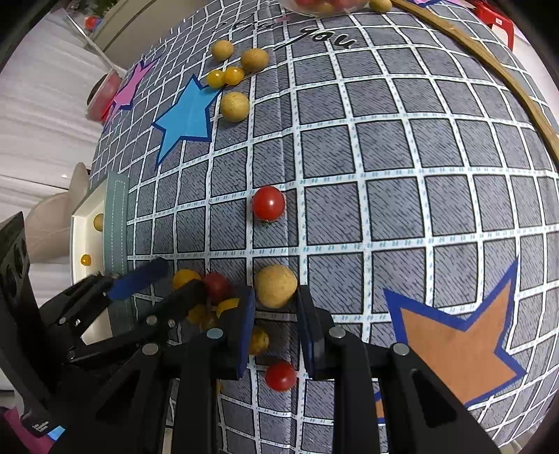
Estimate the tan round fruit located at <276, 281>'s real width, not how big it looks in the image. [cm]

2.3 cm.

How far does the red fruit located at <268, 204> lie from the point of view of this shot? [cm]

12.8 cm.

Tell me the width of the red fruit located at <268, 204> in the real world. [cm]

2.0 cm.

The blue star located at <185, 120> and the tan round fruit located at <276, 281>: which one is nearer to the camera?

The tan round fruit.

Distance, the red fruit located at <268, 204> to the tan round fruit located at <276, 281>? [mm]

46 mm.

